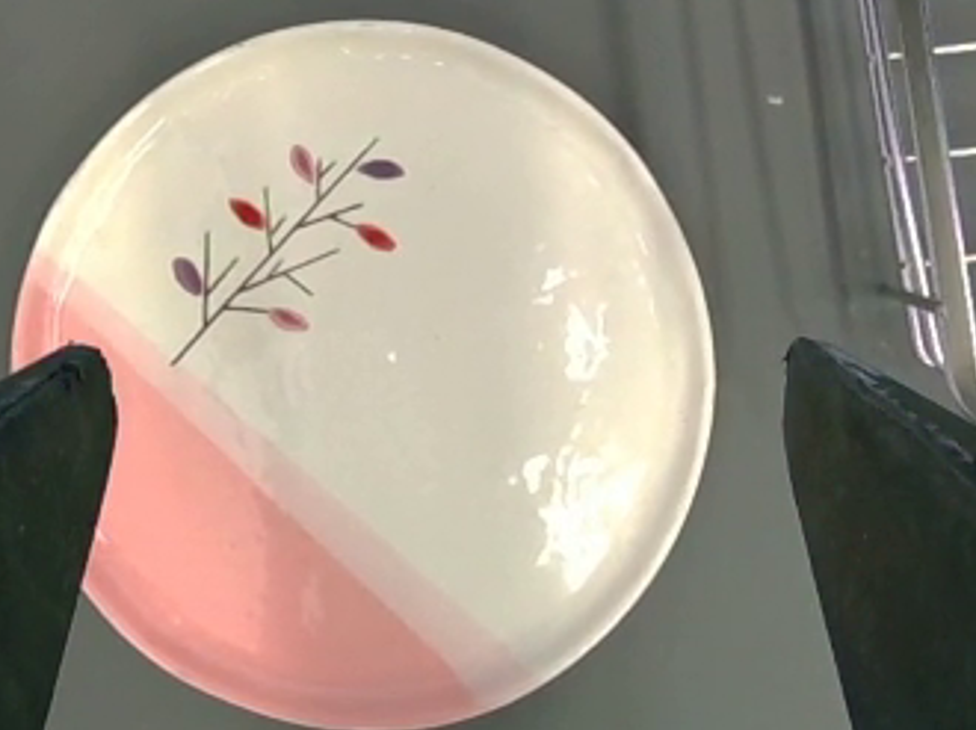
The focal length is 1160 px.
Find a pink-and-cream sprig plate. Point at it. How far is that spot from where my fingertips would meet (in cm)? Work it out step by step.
Where the fingertips would meet: pixel (442, 372), depth ~ 14.9 cm
Pink-and-cream sprig plate: pixel (362, 370), depth ~ 34.9 cm
Ahead = object depth - fingertip depth = 34.9 - 14.9 = 20.0 cm
Right of the fingertips ~ -2.3 cm
Down from the fingertips ~ 2.5 cm
Total distance = sqrt(ahead**2 + right**2 + down**2) = sqrt(20.0**2 + (-2.3)**2 + 2.5**2) = 20.3 cm
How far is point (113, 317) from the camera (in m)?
0.354
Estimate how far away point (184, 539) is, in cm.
34.9
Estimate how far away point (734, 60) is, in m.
0.353
